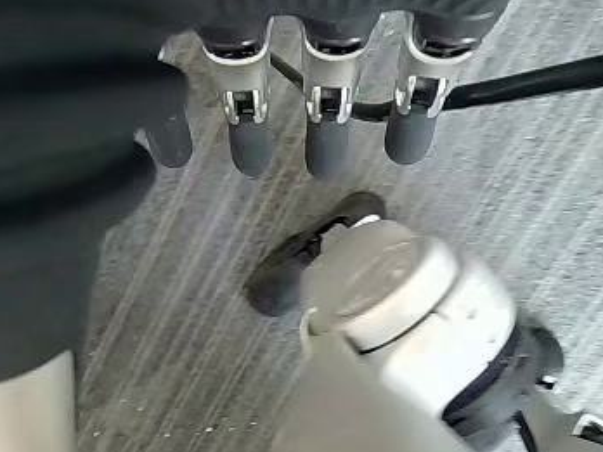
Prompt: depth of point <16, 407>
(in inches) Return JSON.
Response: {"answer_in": 2.7}

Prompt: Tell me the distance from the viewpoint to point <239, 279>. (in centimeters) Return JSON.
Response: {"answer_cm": 61.1}

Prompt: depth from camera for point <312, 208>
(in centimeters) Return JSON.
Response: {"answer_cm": 59.4}

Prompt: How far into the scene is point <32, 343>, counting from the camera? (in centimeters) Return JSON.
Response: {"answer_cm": 6.5}

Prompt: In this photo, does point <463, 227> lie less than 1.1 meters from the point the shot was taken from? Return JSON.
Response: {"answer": true}

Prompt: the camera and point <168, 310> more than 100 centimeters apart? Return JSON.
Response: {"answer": false}

